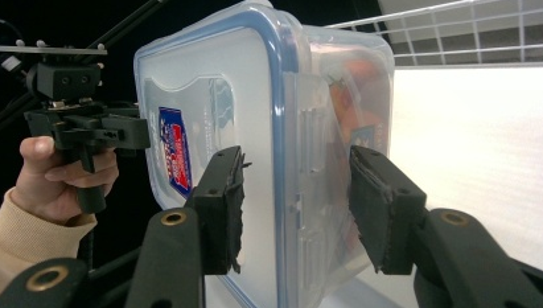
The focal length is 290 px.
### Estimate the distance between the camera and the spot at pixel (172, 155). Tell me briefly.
Around 21.3 centimeters.

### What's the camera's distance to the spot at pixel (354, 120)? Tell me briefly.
Looks like 11.0 centimeters.

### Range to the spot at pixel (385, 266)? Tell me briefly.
Its depth is about 7.7 centimeters.

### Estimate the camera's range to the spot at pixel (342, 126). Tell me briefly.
Its depth is about 10.4 centimeters.

